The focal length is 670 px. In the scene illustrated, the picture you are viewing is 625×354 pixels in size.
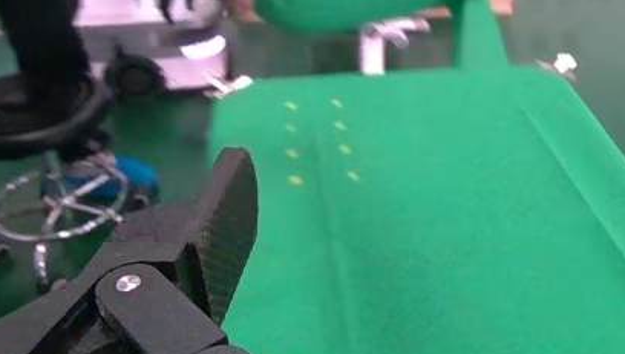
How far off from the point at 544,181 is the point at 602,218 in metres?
0.09

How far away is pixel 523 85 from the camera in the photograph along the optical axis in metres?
0.99

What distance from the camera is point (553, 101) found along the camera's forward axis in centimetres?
95.0

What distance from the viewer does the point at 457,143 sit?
2.952 feet

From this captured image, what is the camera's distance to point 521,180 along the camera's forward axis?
0.82m

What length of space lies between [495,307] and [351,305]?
0.483 feet

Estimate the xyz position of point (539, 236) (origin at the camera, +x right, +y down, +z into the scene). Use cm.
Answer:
(26.0, 6.9, 74.1)

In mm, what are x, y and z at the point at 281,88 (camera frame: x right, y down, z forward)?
(-46, -141, 1070)

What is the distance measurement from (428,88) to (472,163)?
20.2 centimetres

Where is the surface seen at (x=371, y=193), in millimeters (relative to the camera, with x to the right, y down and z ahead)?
(76, 20, 837)

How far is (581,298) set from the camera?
66.5 centimetres

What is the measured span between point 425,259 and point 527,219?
137 millimetres

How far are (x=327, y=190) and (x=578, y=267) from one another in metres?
0.32

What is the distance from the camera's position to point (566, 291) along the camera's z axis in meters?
0.67

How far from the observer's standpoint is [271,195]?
85.6cm

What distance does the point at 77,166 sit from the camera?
1.65 m

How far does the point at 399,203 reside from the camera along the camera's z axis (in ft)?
2.68
